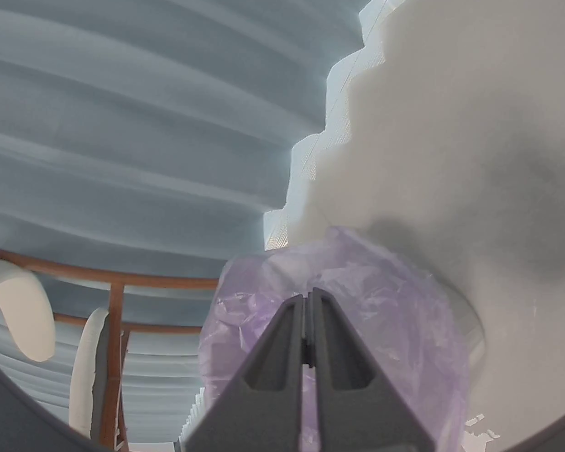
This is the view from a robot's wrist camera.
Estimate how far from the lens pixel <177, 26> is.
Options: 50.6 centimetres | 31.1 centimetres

31.1 centimetres

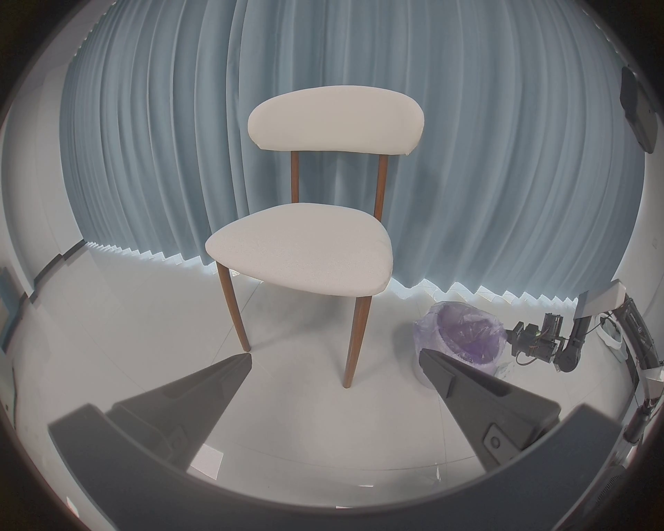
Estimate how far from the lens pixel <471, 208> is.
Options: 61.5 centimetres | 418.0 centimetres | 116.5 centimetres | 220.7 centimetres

61.5 centimetres

